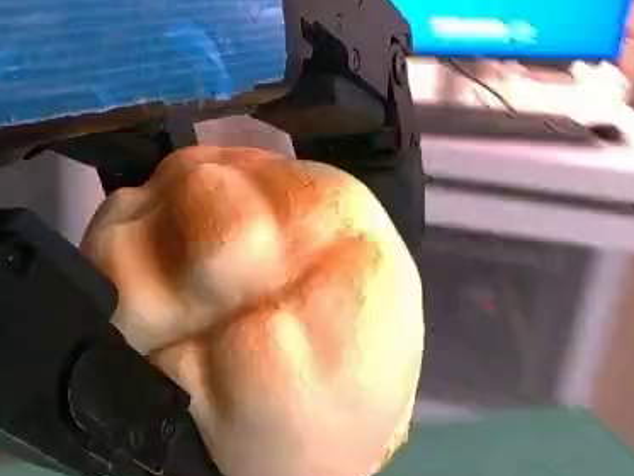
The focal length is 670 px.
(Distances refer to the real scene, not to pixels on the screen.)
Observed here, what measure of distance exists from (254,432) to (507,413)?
41.8cm

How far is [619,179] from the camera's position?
3.219 feet

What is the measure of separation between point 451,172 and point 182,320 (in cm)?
89.2

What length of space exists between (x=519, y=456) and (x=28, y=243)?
1.395 feet

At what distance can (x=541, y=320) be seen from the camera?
1194mm

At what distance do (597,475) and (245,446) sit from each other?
1.299 feet

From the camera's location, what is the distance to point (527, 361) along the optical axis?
122.2 cm

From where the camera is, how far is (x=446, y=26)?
3.883ft

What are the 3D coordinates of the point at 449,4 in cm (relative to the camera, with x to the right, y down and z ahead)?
(23.5, -41.6, 117.0)

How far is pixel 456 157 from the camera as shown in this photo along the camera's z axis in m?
0.961

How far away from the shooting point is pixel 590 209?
100.5 centimetres

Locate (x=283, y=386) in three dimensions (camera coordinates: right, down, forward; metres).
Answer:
(-0.006, 0.024, 0.109)

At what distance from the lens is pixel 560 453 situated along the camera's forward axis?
17.99 inches

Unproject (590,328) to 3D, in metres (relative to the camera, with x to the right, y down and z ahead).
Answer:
(0.464, 0.153, 1.166)

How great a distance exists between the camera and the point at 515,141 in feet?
3.364

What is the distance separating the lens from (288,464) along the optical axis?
0.114 meters
